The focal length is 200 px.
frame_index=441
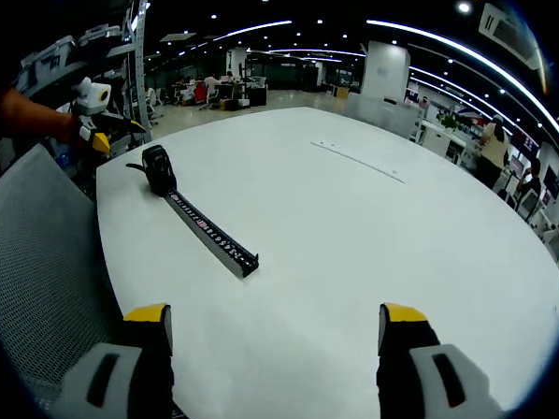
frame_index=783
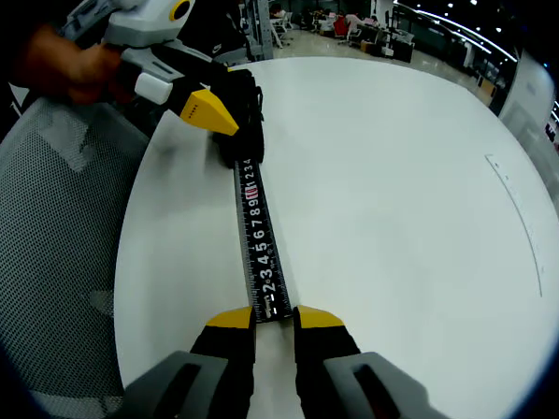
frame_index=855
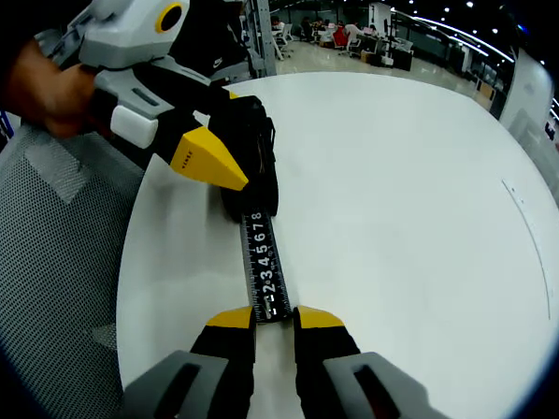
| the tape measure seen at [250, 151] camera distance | 5.0 inches |
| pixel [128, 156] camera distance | 8.8 inches |
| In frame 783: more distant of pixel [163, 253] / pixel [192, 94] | pixel [163, 253] |
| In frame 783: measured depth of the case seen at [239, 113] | 6.1 inches |
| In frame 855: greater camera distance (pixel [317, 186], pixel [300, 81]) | pixel [300, 81] |
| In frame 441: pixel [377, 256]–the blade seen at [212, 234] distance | 9.0 inches |
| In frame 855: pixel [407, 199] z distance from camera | 6.7 inches |
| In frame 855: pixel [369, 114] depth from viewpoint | 10.7 inches |
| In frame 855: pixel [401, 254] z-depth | 5.5 inches |
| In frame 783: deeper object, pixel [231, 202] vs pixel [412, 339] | pixel [231, 202] |
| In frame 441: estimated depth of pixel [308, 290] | 8.2 inches |
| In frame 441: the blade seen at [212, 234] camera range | 9.8 inches |
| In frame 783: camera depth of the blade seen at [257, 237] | 5.7 inches |
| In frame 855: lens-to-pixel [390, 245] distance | 5.7 inches |
